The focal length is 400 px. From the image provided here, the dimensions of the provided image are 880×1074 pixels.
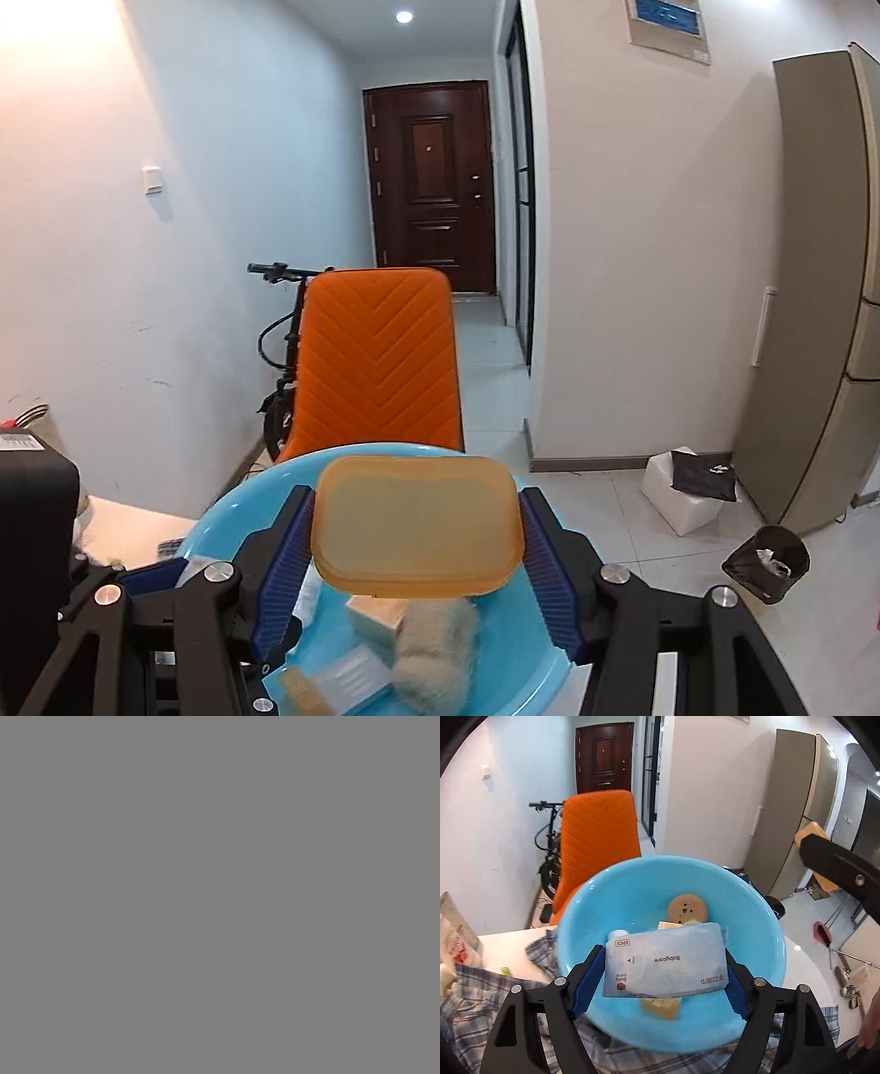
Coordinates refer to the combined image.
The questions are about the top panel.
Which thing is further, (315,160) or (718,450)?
(315,160)

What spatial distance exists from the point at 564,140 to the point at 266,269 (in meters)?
1.110

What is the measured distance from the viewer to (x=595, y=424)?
1.503 metres

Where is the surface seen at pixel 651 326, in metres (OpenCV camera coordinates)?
(0.767, -0.123, 1.318)

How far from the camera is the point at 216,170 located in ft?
4.384

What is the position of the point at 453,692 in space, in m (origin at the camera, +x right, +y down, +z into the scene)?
(0.015, 0.239, 0.216)

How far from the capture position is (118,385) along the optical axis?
907mm

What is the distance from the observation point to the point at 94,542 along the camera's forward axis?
353 mm

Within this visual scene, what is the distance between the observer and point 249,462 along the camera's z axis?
1.646 meters

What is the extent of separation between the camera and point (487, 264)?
12.974 ft

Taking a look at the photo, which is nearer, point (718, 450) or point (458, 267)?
point (718, 450)

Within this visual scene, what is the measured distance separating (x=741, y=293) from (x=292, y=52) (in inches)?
104.79

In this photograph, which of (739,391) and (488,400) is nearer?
(739,391)

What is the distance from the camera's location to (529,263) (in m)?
2.450

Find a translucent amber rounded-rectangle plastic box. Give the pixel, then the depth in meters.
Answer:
(416, 526), 0.097 meters

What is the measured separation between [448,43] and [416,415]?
3.535 m

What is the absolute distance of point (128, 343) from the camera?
95.6 cm

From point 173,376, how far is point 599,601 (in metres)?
1.459
